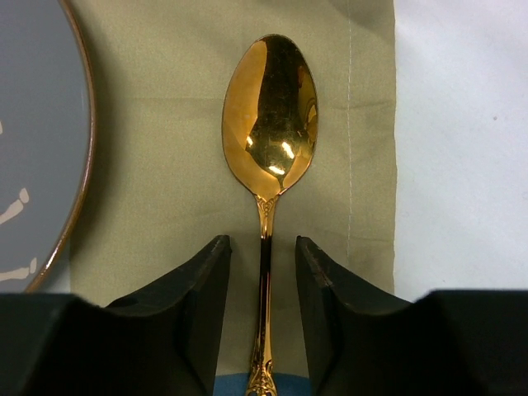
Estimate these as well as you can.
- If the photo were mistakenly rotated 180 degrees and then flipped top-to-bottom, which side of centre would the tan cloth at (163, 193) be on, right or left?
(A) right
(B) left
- A
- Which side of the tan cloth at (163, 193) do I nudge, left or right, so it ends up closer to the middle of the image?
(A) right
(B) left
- B
